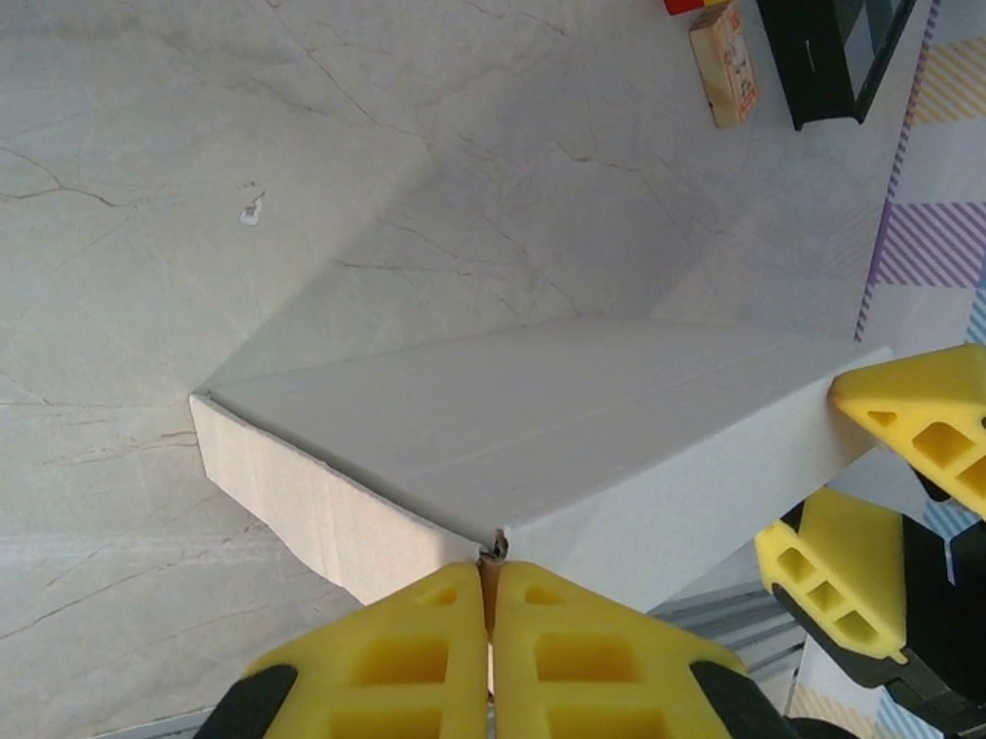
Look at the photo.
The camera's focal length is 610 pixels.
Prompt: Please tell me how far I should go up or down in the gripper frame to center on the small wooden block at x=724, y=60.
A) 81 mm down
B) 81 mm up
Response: B

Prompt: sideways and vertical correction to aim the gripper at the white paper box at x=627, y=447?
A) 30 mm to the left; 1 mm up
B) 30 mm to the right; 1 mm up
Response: B

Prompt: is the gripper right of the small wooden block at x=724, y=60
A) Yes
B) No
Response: B

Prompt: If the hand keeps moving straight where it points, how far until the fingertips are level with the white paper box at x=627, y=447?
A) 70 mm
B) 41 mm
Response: B

